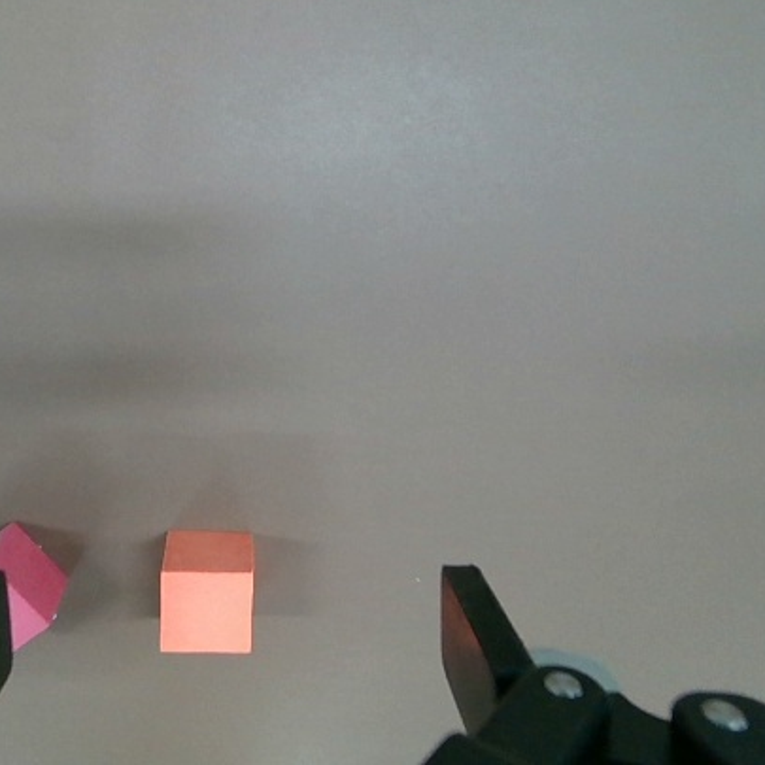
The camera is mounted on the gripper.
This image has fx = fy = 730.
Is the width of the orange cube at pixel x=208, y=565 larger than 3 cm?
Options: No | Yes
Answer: Yes
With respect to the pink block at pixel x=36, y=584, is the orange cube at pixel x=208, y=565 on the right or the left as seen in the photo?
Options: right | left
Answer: right
